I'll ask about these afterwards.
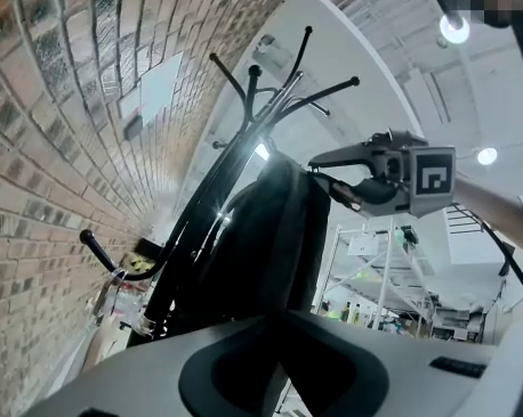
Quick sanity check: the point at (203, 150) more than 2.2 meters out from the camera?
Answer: Yes.
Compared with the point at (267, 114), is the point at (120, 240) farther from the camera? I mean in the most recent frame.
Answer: Yes.
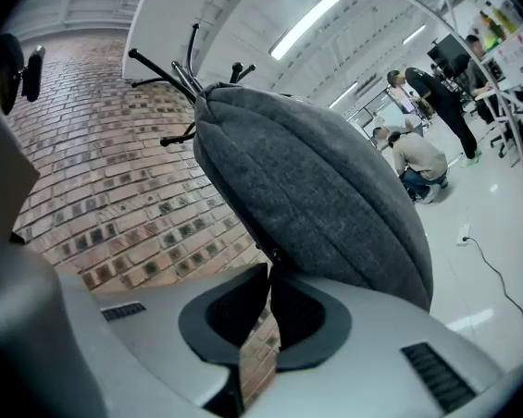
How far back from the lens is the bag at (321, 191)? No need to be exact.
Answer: 0.1 meters.
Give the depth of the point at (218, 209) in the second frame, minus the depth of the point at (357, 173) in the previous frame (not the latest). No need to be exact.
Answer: -1.4 meters.
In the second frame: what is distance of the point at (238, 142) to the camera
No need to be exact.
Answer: 0.1 meters.
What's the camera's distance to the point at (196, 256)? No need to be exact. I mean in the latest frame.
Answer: 0.5 meters.
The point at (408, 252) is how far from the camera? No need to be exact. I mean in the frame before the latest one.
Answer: 1.5 meters.
